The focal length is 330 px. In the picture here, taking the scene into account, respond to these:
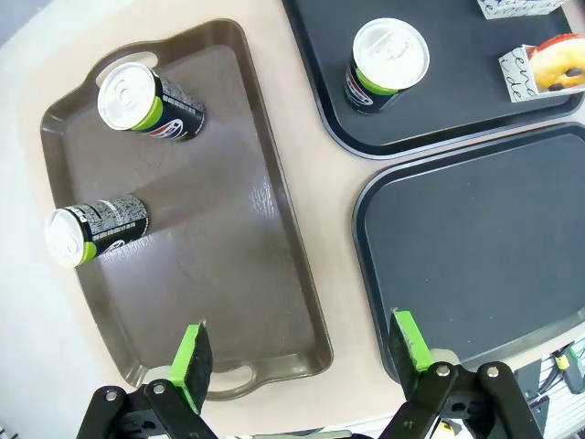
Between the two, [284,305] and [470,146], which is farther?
[284,305]

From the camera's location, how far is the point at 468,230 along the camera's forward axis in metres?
0.322

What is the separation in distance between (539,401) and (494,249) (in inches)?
20.60

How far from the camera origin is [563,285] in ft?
1.076

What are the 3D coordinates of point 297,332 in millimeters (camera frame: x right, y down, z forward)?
(-2, 109, 362)

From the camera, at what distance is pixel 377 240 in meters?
0.331

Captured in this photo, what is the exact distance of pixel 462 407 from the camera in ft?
0.281

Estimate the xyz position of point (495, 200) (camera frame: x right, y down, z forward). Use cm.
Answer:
(21.3, -3.8, 31.2)

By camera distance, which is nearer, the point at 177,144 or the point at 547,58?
the point at 547,58

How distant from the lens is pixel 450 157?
0.306m

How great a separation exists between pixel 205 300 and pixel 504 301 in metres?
0.353

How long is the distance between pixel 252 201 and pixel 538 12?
0.404 metres

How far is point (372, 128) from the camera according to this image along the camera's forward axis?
0.306 m

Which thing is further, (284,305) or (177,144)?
(284,305)

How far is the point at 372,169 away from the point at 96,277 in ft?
1.161

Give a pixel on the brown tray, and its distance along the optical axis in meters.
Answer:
[229, 275], 0.351 meters

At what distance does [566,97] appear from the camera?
10.80 inches

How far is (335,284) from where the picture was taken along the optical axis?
34.7 centimetres
